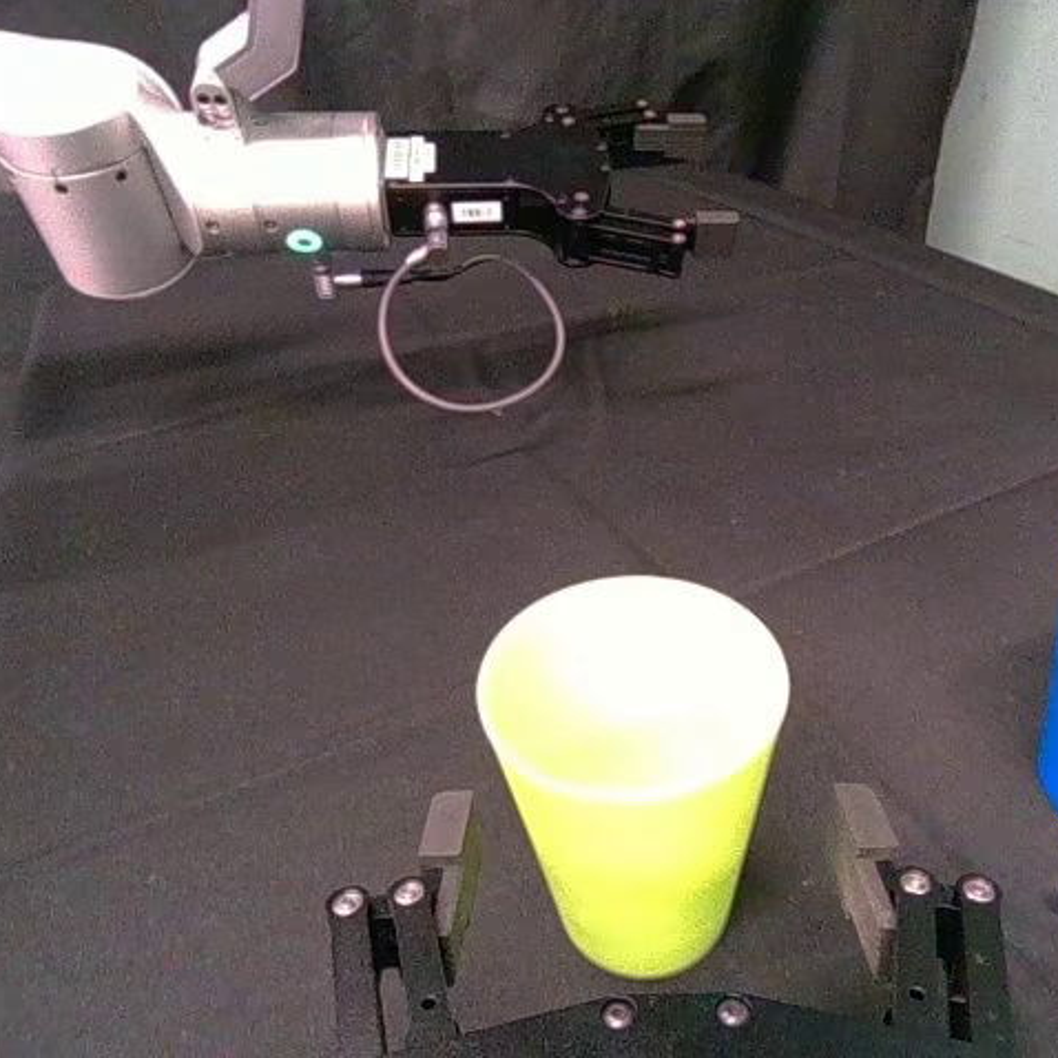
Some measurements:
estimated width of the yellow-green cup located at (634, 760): 5.6 centimetres.
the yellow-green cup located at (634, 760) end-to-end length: 8.7 centimetres.
